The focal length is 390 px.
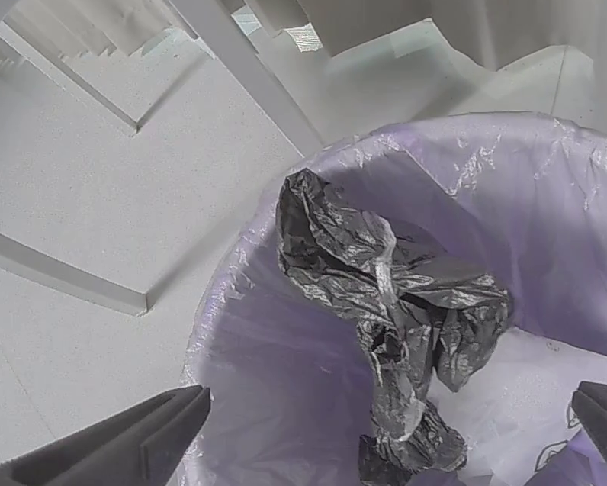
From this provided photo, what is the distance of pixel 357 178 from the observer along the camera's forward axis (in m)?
0.170

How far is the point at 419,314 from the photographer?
0.132m

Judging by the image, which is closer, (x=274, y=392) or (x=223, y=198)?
(x=274, y=392)

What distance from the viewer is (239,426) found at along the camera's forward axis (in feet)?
0.574

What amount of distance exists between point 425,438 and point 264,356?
83 mm

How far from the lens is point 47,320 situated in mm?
672

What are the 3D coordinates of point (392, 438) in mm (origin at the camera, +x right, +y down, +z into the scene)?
(37, 90, 170)

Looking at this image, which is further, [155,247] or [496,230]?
[155,247]

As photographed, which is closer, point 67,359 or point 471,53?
point 471,53

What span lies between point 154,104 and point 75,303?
0.395 m

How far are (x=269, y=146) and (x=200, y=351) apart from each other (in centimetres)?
41.8

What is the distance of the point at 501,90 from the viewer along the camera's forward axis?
16.01 inches

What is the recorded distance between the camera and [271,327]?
187 millimetres

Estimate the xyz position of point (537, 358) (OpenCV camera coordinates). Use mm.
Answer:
(112, 60, 169)

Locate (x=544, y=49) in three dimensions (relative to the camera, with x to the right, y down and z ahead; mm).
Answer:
(277, -225, 369)

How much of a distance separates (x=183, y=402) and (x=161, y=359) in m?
0.458

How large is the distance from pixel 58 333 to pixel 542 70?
0.833 metres

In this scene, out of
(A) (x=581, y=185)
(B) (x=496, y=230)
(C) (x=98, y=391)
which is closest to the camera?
(A) (x=581, y=185)

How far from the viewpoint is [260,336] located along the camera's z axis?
185 millimetres

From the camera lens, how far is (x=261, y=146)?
558 mm

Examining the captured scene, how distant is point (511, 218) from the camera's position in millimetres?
148

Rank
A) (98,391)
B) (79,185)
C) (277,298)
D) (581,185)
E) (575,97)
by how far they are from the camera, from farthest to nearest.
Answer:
(79,185) → (98,391) → (575,97) → (277,298) → (581,185)

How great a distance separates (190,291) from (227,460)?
1.232 ft
